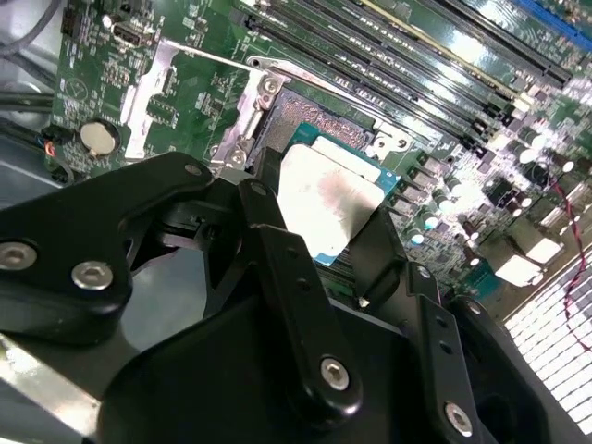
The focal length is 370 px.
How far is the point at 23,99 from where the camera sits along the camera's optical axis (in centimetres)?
21.9

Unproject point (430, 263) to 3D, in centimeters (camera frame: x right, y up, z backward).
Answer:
(9.7, -3.2, -26.2)

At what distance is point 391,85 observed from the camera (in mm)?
198

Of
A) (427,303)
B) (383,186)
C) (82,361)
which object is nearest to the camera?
(82,361)

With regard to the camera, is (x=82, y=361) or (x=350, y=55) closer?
(x=82, y=361)

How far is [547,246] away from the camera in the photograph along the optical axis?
217 millimetres

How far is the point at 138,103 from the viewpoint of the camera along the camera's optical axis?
0.514 feet

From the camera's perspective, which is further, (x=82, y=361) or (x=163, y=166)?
(x=163, y=166)

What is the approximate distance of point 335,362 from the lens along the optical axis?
66mm

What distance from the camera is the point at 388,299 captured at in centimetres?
11.9

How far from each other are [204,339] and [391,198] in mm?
189

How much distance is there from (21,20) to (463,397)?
26.9 cm

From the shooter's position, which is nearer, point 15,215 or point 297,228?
point 15,215

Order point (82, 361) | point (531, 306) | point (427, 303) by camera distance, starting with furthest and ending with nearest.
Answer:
point (531, 306), point (427, 303), point (82, 361)

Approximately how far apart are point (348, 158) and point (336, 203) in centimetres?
2.4

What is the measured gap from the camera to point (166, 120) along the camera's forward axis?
0.214 meters

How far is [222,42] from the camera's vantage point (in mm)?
191

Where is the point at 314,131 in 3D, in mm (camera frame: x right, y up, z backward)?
(8, 34, -143)

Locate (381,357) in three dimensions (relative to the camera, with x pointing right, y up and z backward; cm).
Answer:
(2.0, -3.1, -8.2)

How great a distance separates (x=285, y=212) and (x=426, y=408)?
10.1cm

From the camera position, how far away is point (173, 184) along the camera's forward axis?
97 mm

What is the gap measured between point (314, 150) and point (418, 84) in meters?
0.092

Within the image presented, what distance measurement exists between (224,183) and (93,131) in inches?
5.48
